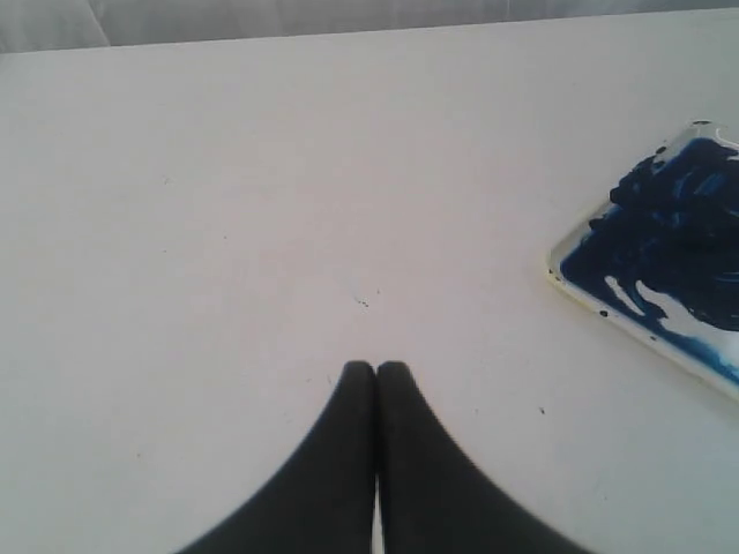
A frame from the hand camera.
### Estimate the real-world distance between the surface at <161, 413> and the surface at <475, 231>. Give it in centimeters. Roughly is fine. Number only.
28

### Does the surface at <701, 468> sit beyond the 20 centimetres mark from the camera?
Yes

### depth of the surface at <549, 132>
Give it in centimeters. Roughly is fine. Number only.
57

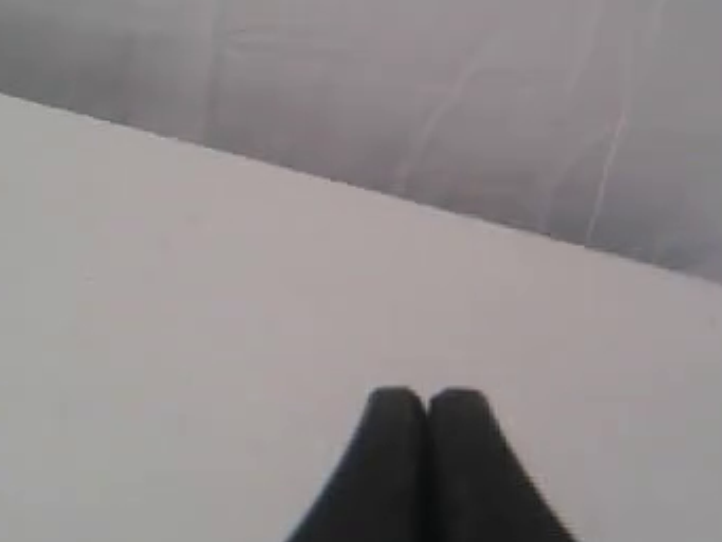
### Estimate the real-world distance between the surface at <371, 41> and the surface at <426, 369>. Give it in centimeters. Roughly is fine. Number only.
30

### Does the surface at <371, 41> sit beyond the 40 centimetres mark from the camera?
Yes

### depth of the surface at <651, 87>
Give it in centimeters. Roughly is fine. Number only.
75

